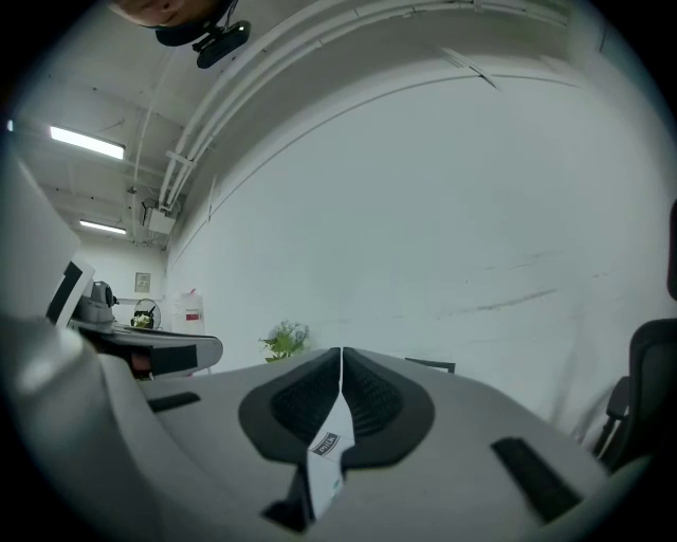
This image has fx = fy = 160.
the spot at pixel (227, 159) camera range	157.5 cm.
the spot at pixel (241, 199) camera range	112.3 cm.
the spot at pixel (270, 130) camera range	113.9 cm.
